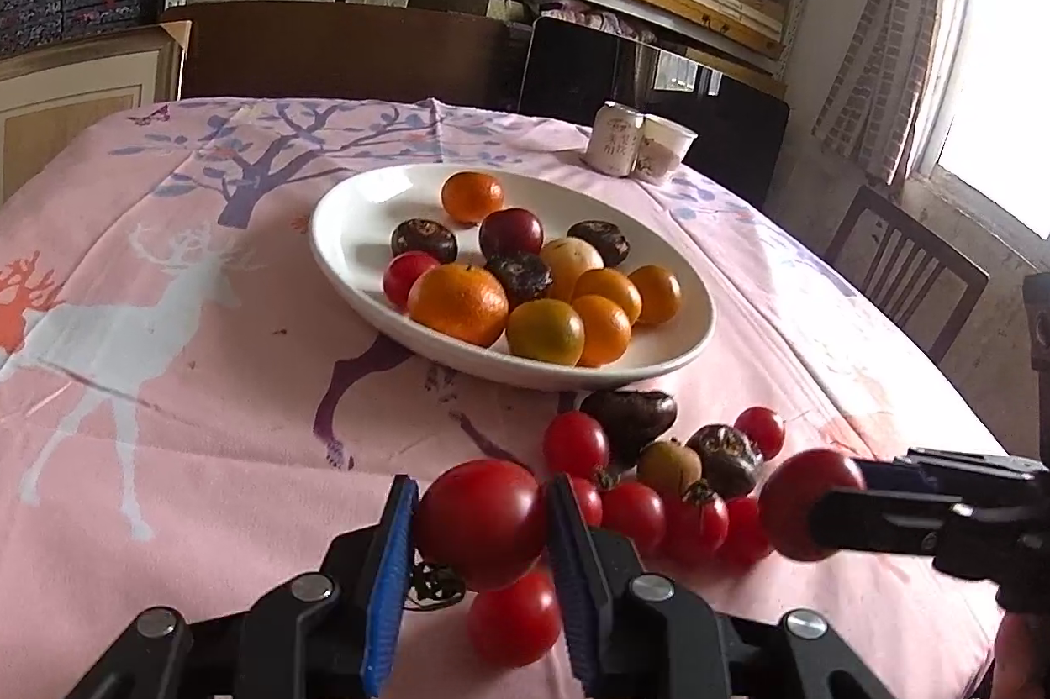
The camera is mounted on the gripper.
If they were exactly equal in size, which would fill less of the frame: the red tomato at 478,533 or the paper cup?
The paper cup.

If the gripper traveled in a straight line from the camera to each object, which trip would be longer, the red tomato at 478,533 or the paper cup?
The paper cup.

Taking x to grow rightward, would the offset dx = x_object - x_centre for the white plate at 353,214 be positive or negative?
Negative.

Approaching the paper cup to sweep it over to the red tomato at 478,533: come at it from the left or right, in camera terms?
Right.

